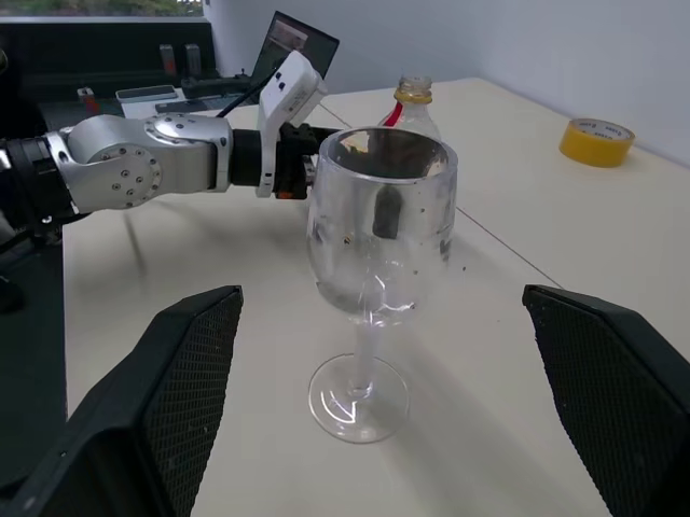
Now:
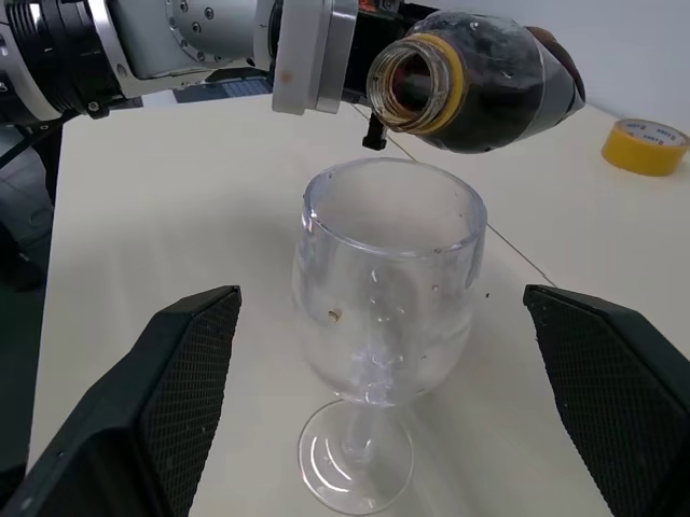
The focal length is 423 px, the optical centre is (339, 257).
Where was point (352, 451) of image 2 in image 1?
[355, 392]
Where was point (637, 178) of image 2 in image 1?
[592, 169]
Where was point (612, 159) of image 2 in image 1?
[570, 154]
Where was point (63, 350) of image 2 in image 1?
[85, 326]
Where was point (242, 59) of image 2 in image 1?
moved
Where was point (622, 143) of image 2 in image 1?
[577, 140]
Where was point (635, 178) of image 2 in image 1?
[590, 169]
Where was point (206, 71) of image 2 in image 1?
moved
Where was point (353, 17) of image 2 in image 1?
moved
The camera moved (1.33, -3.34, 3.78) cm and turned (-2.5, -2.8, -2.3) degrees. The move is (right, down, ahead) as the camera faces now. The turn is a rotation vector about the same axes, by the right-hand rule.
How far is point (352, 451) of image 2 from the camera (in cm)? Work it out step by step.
Same point in image 1: (355, 392)
Lens distortion: small
With the camera's turn undone = (355, 392) rotated by (2.5, 2.8, 2.3) degrees = (370, 373)
Shift in y = 373 − 451 = -78 px
Pixels from centre = 373 − 257 = 116 px
Depth = (focal length × move down − pixels from centre × move ahead) / shift = (423 × (-3.34) − 116 × 3.78) / (-78) = (-1412.82 − 438.48) / (-78) = -1851.3 / (-78) = 23.7 cm
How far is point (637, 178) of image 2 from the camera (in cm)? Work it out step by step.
Same point in image 1: (592, 169)
Lens distortion: small
With the camera's turn undone = (592, 169) rotated by (2.5, 2.8, 2.3) degrees = (628, 158)
Shift in y = 158 − 178 = -20 px
Pixels from centre = 158 − 257 = -99 px
Depth = (focal length × move down − pixels from centre × move ahead) / shift = (423 × (-3.34) − (-99) × 3.78) / (-20) = (-1412.82 − (-374.22)) / (-20) = -1038.6 / (-20) = 51.9 cm
